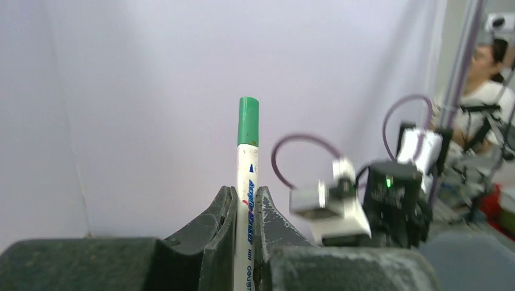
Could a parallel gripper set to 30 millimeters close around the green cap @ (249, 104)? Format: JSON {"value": true}
